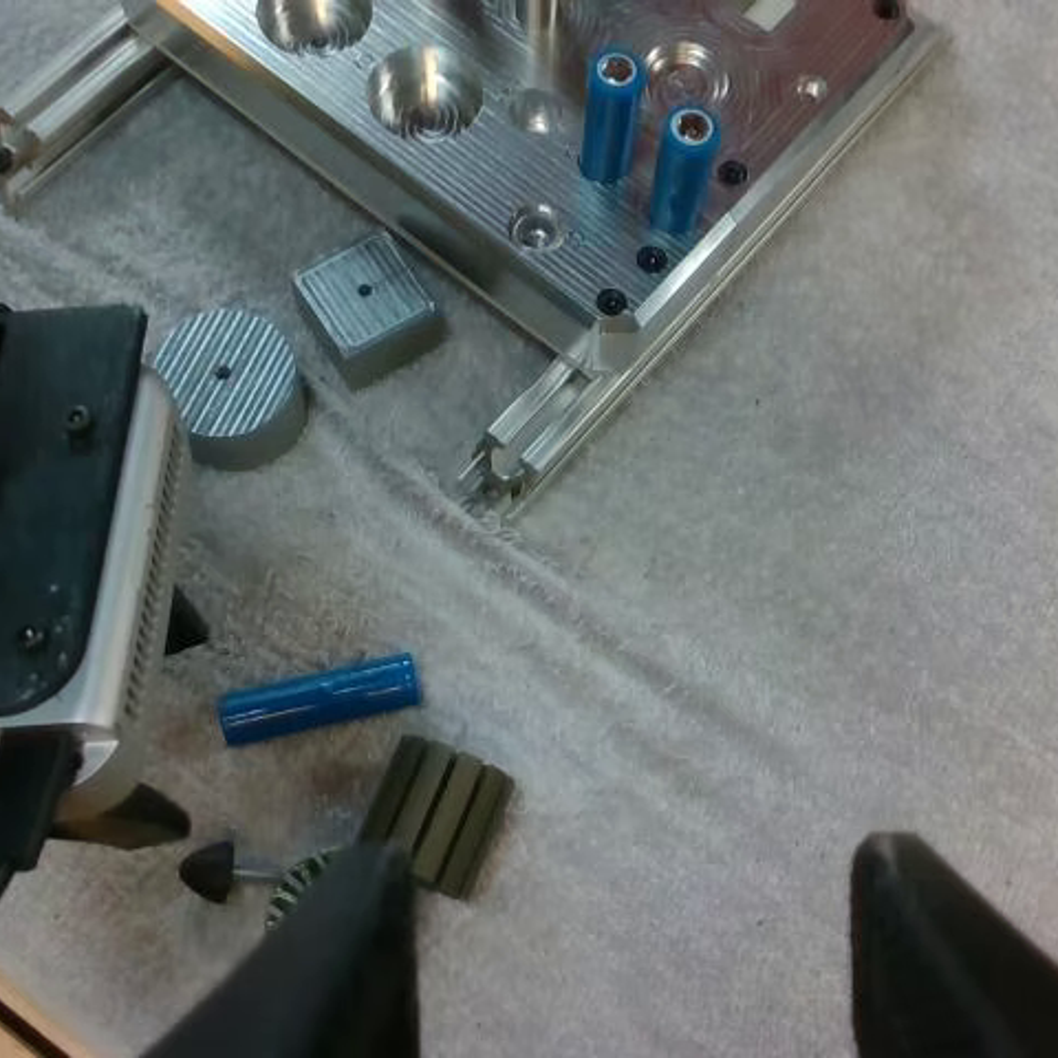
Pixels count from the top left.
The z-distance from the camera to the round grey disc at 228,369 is 46.7 cm.
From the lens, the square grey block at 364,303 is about 47.9 cm away.
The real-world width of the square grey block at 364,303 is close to 4.1 cm.
